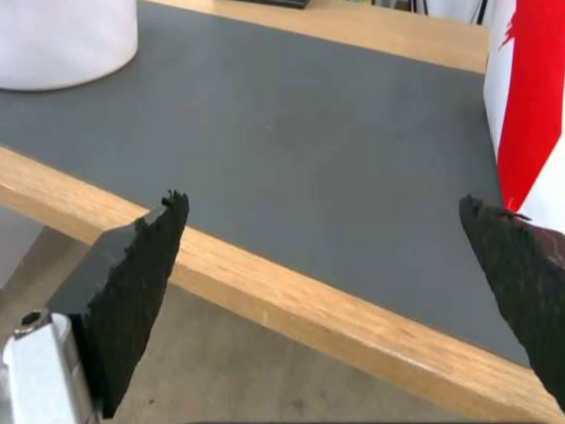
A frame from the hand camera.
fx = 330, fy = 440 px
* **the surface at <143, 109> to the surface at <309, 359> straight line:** 81.7 cm
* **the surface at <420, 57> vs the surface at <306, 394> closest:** The surface at <420, 57>
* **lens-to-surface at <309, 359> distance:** 103.8 cm
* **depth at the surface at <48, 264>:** 127.6 cm
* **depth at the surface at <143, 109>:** 38.7 cm
